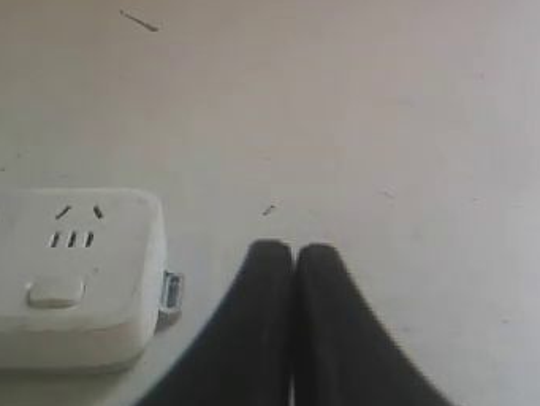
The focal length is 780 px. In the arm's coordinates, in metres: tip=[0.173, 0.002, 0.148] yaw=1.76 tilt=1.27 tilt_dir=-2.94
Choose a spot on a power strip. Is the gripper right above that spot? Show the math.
Power strip: at (22, 278)
Where the gripper would land: below the image
Error right in the image ≈ -0.087 m
Error up in the image ≈ 0.085 m
Image right, in the arm's axes = (cos(yaw), sin(yaw)) = (cos(1.76), sin(1.76)) = (-0.188, 0.982)
Image up, in the arm's axes = (-sin(yaw), cos(yaw)) = (-0.982, -0.188)
Move = error right * image right + error up * image up = -0.087 * (-0.188, 0.982) + 0.085 * (-0.982, -0.188) = (-0.067, -0.101) m
Target = tip + move = (0.173, 0.002) + (-0.067, -0.101) = (0.106, -0.099) m
Distance to move = sqrt((-0.067)^2 + (-0.101)^2) = 0.121 m
Lined up (within 0.02 m)? 0.121 >= 0.02, so no
